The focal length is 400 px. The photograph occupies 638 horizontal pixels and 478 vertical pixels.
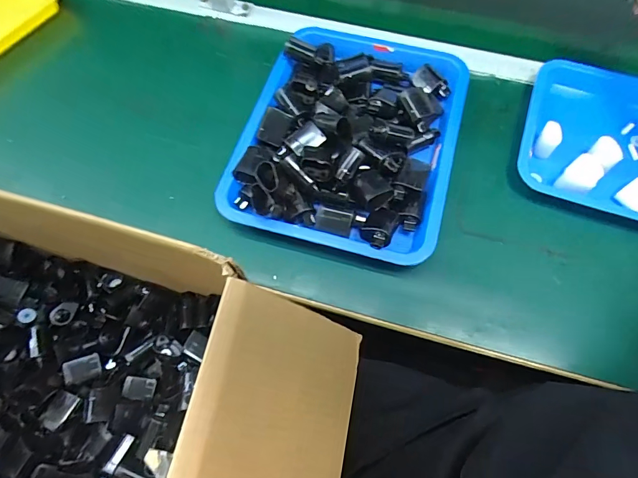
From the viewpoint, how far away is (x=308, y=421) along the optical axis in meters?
0.373

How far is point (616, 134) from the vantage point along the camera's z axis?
0.552 meters

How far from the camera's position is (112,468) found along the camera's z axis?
43.6cm

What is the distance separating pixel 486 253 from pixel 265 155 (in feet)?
0.965

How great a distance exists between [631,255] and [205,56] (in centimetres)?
68.0

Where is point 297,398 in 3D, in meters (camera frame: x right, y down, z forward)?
(-0.019, 0.147, 0.366)

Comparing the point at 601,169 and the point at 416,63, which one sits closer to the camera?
the point at 601,169

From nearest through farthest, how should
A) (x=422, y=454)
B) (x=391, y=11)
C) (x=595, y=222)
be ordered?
1. (x=422, y=454)
2. (x=595, y=222)
3. (x=391, y=11)

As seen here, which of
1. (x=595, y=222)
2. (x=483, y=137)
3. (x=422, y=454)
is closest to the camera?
(x=422, y=454)

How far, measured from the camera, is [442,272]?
466 millimetres

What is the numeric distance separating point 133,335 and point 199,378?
326 millimetres

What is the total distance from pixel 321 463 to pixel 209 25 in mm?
641

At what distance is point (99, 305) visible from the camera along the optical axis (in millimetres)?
565

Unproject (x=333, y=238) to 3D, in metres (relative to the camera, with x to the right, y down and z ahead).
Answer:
(0.017, -0.001, 0.446)

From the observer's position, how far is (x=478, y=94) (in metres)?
0.558

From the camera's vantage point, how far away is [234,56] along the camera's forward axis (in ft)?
2.134

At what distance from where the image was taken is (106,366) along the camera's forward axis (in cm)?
55.4

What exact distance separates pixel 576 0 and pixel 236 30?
1.064 metres

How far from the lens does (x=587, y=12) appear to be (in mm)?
1146

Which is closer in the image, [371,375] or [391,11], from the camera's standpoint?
[371,375]

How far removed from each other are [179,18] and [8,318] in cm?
50.0

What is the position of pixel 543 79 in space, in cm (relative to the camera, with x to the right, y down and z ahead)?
(32.1, -22.7, 54.7)
